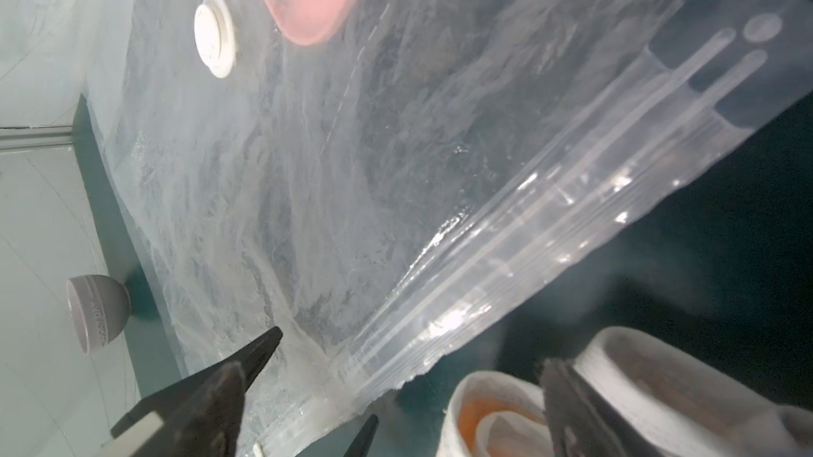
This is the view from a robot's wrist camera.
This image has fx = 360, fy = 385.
From the wrist camera view, how far is the round white valve from the fingertips?
1) 8.2 cm
2) 14.9 cm
3) 27.1 cm
3)
